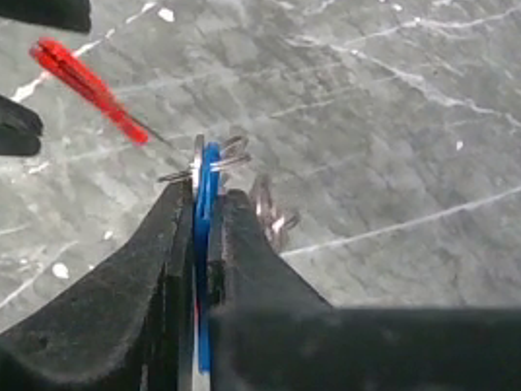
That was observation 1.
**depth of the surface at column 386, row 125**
423 mm

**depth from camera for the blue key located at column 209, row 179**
140 mm

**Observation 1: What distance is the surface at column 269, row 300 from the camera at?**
89 mm

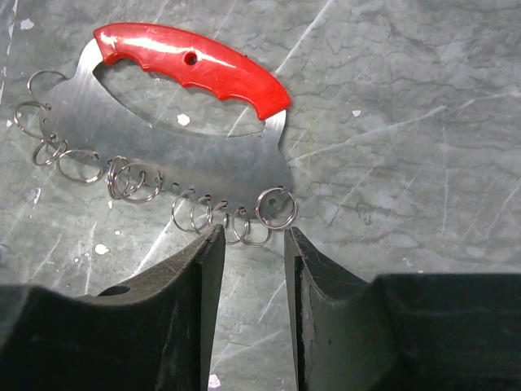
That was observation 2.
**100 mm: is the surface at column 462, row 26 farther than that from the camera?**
Yes

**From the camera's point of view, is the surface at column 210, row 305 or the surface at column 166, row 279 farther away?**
The surface at column 210, row 305

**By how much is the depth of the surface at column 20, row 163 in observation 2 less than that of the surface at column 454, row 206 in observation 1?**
234 mm

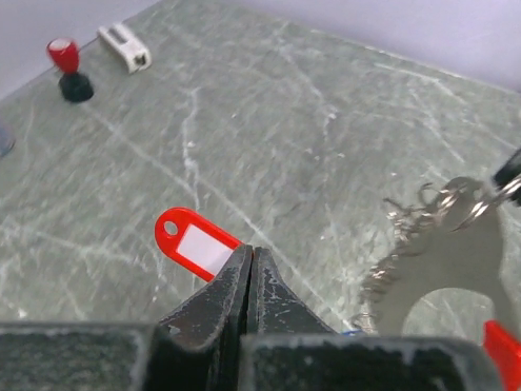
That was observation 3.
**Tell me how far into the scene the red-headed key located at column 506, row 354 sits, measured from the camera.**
147 mm

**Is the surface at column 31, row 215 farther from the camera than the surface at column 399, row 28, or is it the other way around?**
The surface at column 399, row 28

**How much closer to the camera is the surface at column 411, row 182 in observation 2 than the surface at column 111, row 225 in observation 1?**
215 mm

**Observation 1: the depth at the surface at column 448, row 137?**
431 mm

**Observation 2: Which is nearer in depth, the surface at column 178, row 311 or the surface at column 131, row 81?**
The surface at column 178, row 311

